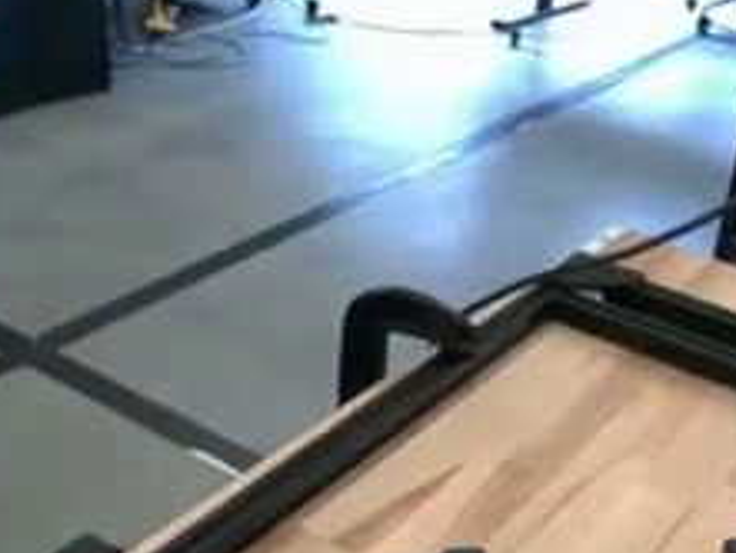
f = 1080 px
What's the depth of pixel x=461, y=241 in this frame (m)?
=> 2.93 m from the camera.
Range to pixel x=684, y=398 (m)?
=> I'd estimate 0.72 m.
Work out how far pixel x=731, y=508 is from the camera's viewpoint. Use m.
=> 0.61 m, roughly.
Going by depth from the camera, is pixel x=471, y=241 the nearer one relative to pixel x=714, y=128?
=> Yes.
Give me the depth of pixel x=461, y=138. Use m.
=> Depth: 3.63 m.
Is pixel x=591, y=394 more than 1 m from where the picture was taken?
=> No.
